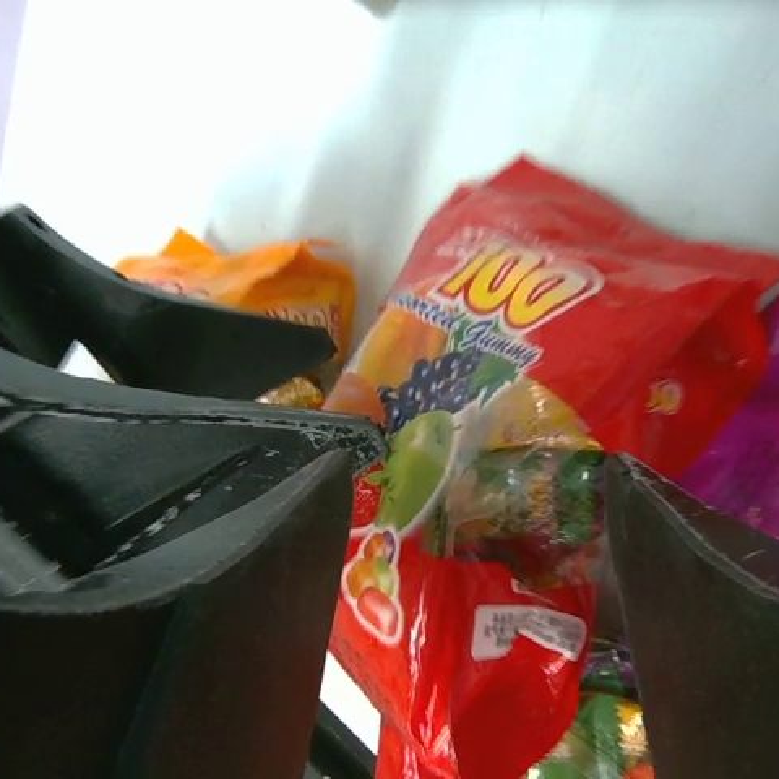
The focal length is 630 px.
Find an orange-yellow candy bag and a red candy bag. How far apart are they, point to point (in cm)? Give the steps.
Orange-yellow candy bag: at (302, 279), depth ≈ 29.5 cm
Red candy bag: at (550, 333), depth ≈ 17.1 cm
Difference in the image plane ≈ 10.9 cm
Depth difference = 29.5 − 17.1 = 12.4 cm
Total distance = √(difference in the image plane² + depth difference²) = √(10.9² + 12.4²) = 16.5 cm
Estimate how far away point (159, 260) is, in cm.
31.8
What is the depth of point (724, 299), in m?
0.17
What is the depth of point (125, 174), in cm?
41.8
